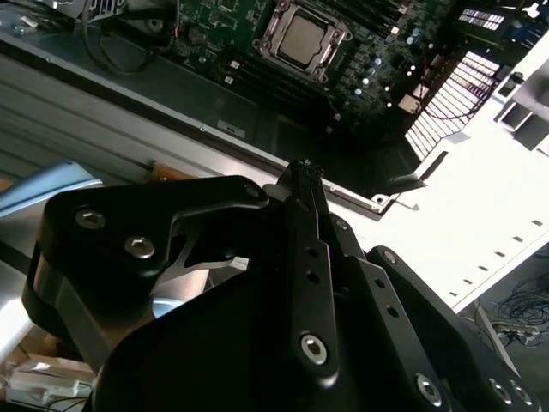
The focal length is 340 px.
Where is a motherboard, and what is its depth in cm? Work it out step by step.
Location: (330, 63)
Opposite edges: (188, 67), (424, 67)
Size in the image = 424 − 188 = 236 px
Real size ≈ 28.7 cm
Distance from the camera = focal length × real size ÷ size in the image = 340 × 28.7 ÷ 236 = 41.3 cm
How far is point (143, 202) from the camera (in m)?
0.086
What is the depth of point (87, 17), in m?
0.306
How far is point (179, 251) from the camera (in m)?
0.095
